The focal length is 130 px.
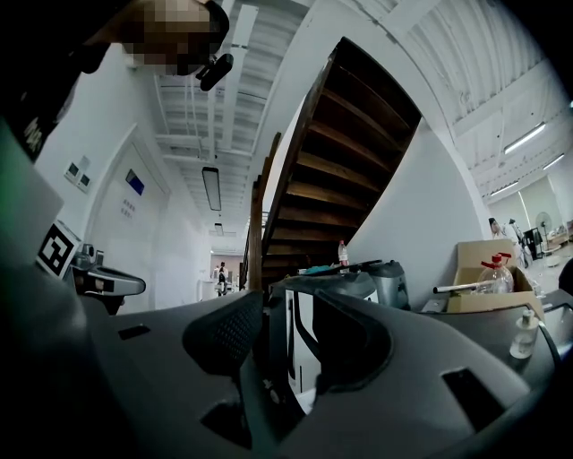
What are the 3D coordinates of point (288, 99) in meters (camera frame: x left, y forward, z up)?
(-0.017, 0.845, 1.003)

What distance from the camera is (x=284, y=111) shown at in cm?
95.1

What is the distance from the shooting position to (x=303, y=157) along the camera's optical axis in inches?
41.12

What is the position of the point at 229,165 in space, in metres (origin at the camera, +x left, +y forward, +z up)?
(0.838, 1.809, 0.878)

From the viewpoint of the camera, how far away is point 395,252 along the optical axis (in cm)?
127.6

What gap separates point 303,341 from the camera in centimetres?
56.0

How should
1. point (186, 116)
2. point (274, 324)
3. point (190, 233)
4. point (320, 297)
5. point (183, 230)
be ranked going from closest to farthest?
1. point (320, 297)
2. point (274, 324)
3. point (186, 116)
4. point (183, 230)
5. point (190, 233)

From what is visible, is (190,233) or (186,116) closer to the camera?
(186,116)

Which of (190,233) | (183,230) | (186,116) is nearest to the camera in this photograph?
(186,116)

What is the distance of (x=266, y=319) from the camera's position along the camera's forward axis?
150.7 centimetres

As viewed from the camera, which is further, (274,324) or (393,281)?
(393,281)

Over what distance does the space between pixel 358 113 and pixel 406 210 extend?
3.605 ft

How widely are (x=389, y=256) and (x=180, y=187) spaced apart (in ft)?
10.365

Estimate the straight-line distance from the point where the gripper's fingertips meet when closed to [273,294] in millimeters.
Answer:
863

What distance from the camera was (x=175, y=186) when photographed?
5.570ft

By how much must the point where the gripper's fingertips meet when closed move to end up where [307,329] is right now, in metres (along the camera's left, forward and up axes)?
(-0.111, 0.465, -0.467)

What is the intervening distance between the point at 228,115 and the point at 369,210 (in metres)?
1.840

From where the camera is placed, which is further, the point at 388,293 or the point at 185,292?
the point at 185,292

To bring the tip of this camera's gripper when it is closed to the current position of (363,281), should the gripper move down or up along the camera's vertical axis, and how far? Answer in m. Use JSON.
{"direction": "down", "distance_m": 0.245}

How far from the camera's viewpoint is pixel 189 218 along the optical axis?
2.428 metres

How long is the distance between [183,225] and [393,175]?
3.339 metres

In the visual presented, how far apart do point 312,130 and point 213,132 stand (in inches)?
34.73

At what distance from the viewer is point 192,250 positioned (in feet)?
8.741

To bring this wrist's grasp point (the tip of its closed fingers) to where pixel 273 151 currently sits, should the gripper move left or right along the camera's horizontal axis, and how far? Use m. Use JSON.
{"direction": "left", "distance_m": 0.128}

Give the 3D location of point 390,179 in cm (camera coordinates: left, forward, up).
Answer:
(-124.2, 133.5, 54.1)

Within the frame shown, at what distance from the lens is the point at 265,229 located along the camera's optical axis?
1518mm

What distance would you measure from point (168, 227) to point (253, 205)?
131.7 cm
